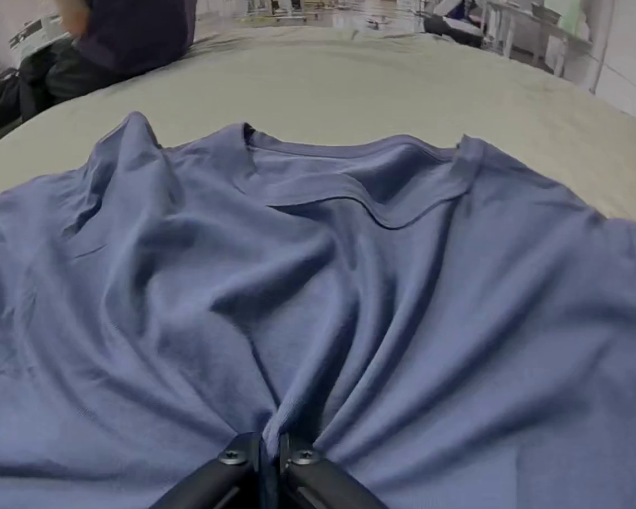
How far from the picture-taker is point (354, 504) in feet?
0.190

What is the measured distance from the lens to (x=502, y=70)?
0.515 metres

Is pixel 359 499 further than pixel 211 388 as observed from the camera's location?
No

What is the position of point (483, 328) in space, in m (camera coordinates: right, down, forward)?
(0.072, 0.029, 0.123)

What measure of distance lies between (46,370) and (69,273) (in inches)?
2.34

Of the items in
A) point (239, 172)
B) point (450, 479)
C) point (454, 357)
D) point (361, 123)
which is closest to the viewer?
point (450, 479)

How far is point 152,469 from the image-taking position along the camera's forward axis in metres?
0.083

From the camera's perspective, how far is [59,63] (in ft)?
1.642

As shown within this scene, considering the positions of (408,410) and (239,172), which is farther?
(239,172)

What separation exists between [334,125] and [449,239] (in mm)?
145

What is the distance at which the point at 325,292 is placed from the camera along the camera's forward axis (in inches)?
5.39

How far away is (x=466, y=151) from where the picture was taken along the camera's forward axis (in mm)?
199

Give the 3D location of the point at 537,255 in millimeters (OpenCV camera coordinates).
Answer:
(120, -3, 149)

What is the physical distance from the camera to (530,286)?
5.30 inches

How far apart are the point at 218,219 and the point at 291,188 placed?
4.4 centimetres

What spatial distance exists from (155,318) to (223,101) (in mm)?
269

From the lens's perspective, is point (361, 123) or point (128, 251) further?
point (361, 123)

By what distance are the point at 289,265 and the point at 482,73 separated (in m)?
0.539

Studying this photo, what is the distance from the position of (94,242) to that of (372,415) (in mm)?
175

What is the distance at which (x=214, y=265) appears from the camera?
14.6cm

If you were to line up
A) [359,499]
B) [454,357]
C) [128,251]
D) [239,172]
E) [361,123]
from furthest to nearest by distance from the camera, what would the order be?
[361,123] > [239,172] > [128,251] > [454,357] > [359,499]

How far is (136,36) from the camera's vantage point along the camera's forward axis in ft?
1.516

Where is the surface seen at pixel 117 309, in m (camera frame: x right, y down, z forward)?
(-0.093, 0.024, 0.126)
